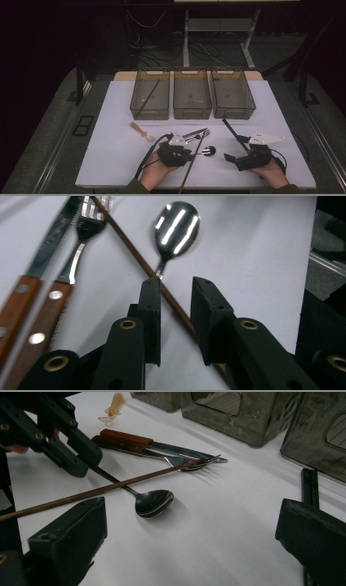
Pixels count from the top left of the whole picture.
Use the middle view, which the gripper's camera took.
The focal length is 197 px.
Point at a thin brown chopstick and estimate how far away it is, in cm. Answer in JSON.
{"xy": [130, 246], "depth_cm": 15.5}
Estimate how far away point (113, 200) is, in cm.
17.9
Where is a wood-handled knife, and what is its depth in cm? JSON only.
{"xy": [34, 277], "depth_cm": 12.7}
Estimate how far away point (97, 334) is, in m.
0.12
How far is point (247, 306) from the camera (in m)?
0.15
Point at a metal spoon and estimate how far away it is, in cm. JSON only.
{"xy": [175, 224], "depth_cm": 15.6}
